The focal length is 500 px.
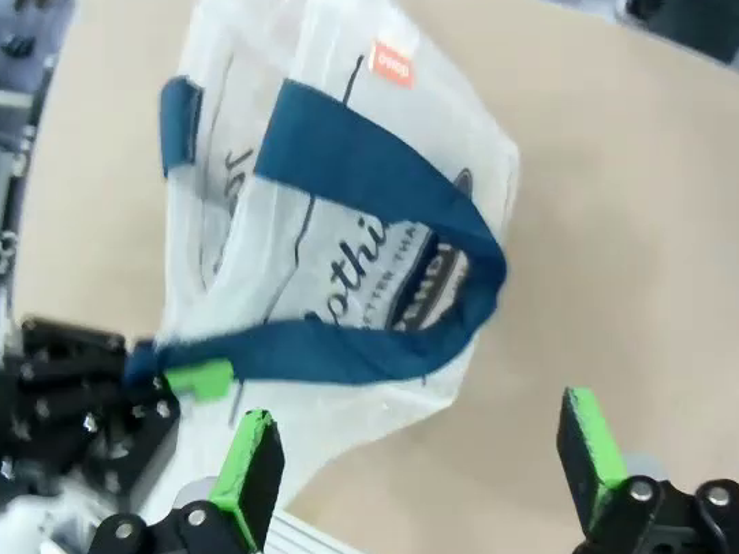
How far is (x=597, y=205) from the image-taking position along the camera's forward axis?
40.7 cm

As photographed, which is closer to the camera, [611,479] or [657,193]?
[611,479]

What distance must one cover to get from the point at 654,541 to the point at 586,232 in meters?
0.370

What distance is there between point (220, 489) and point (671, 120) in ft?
1.486

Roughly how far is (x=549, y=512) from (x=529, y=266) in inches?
9.23

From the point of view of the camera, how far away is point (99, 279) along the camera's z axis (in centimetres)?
64.4

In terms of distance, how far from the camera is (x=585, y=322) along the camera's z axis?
1.349ft

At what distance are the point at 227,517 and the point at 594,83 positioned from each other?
45.4 centimetres

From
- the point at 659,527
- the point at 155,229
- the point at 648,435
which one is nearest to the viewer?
the point at 659,527

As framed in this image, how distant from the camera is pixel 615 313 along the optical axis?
401mm

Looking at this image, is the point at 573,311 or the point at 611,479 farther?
the point at 573,311

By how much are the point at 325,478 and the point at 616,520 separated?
472mm

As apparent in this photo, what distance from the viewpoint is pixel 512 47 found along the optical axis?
43.3 centimetres

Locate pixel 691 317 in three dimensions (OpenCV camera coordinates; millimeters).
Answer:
(283, 32, 373)

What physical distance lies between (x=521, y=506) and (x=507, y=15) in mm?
477

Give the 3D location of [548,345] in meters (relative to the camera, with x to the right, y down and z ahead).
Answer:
(0.160, 0.060, 0.423)

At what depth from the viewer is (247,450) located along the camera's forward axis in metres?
0.114

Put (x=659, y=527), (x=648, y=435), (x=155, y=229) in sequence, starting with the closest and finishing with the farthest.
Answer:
1. (x=659, y=527)
2. (x=648, y=435)
3. (x=155, y=229)

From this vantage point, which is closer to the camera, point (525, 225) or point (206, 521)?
point (206, 521)

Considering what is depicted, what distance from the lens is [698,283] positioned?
1.216 ft

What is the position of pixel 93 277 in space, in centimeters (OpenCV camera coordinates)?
(-40.1, -0.3, 65.0)

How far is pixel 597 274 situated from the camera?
1.337 ft

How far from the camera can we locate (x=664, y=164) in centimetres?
38.2
